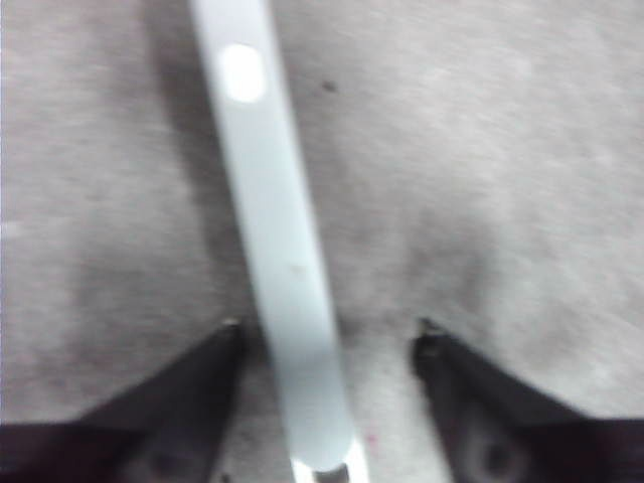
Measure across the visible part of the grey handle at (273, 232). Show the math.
True span ~ 1.8 cm
Edges: (242, 239), (315, 223)
Span in pixels = sqrt((315 - 242)**2 + (239 - 223)**2) = 75 px
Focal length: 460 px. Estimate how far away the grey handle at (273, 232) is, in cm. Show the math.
Depth = focal length * true span / span in pixels = 460 * 1.8 / 75 = 11.0 cm
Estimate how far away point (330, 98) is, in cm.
14.6
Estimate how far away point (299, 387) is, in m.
0.113
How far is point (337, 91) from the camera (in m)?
0.147
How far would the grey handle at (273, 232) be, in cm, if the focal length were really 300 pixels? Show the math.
Depth = focal length * true span / span in pixels = 300 * 1.8 / 75 = 7.2 cm
